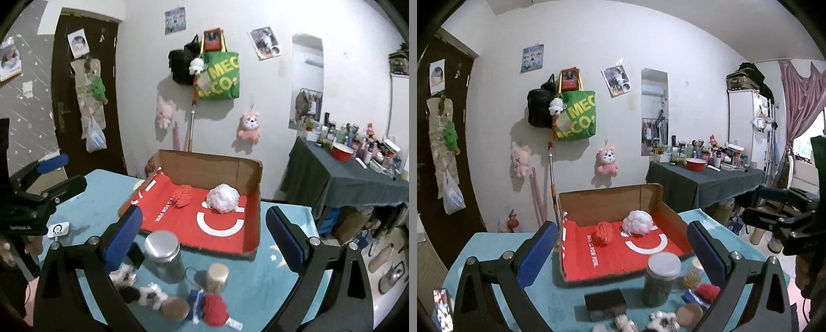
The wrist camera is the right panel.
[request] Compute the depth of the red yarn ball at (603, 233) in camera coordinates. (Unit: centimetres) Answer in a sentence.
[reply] From the viewpoint of this photo, the red yarn ball at (603, 233) is 42.8cm away.
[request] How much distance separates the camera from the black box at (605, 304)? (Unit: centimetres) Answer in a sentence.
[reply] The range from the camera to the black box at (605, 304) is 20.0cm.
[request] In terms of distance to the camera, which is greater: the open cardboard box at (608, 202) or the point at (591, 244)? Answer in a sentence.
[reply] Comparing the point at (591, 244) and the open cardboard box at (608, 202), the more distant object is the open cardboard box at (608, 202).
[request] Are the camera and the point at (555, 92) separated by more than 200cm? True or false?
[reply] false
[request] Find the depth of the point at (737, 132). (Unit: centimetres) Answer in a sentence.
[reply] The z-distance from the camera to the point at (737, 132) is 155.0cm.
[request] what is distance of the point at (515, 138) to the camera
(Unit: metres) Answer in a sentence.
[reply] The camera is separated from the point at (515, 138) by 1.086m.
